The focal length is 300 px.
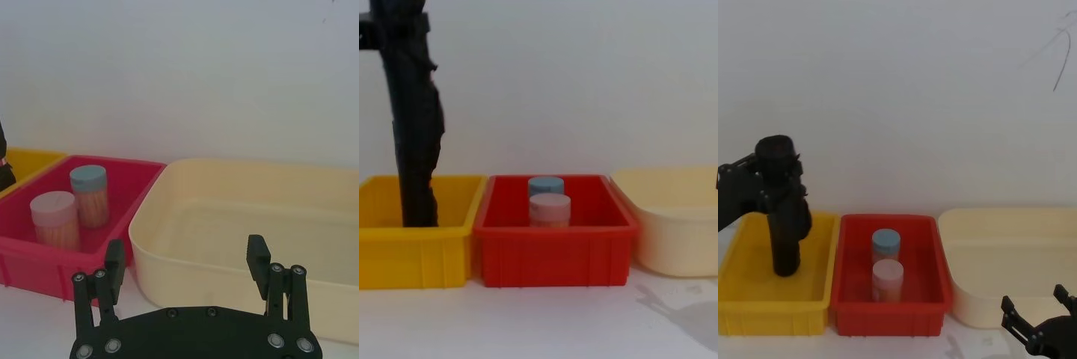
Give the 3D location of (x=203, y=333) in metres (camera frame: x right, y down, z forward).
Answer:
(0.008, 0.054, 0.102)

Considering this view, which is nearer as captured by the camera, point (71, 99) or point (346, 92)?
point (346, 92)

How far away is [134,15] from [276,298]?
0.402m

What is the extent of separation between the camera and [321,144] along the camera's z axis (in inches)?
16.51

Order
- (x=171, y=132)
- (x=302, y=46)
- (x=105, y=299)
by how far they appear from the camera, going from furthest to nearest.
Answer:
(x=171, y=132) → (x=302, y=46) → (x=105, y=299)

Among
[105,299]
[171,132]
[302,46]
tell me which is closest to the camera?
[105,299]

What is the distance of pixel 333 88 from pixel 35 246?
0.395 meters

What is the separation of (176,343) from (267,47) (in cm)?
37.8

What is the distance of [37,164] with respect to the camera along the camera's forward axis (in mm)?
501

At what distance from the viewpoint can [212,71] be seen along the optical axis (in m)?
0.411

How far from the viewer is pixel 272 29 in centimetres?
37.0

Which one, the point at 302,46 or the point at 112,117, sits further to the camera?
the point at 112,117

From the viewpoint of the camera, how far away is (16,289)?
31.0 centimetres

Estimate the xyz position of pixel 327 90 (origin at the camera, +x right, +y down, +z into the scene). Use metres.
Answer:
(0.192, -0.115, 0.387)

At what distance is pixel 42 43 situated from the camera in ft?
1.496

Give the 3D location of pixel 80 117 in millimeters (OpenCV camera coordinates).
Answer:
(-169, -106, 500)

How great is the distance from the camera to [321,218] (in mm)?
415

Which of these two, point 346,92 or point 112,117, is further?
point 112,117

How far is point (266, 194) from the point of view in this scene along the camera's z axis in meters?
0.429

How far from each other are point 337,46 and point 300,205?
0.210 metres

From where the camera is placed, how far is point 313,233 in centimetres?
39.1

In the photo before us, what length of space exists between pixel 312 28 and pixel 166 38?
0.610 feet

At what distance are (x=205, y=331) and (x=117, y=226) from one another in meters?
0.217
